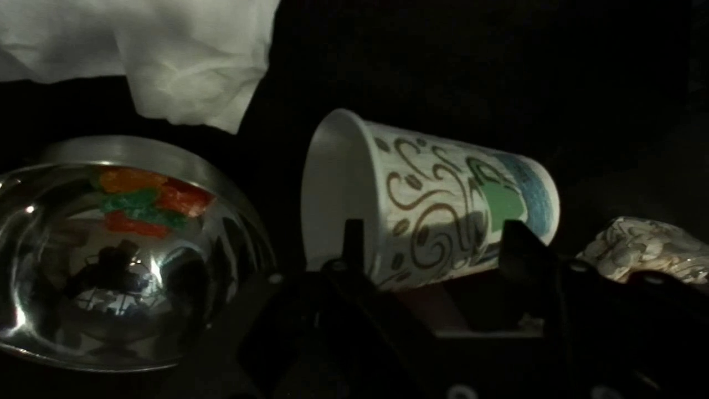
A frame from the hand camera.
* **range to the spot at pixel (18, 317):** 161 millimeters
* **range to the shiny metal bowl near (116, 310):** 186 millimeters
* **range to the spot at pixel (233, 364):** 84 millimeters
